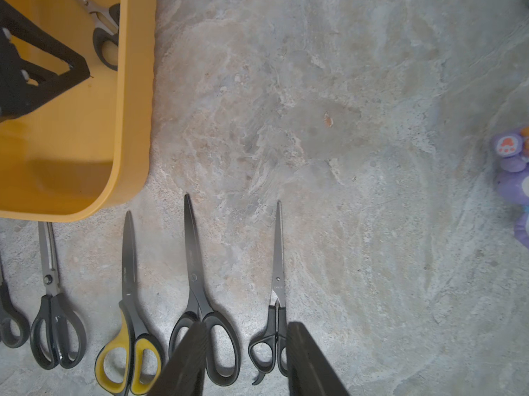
<question>Give the distance from the end effector fingertips to the all-black scissors at pixel (198, 311).</question>
<answer>15.9 cm</answer>
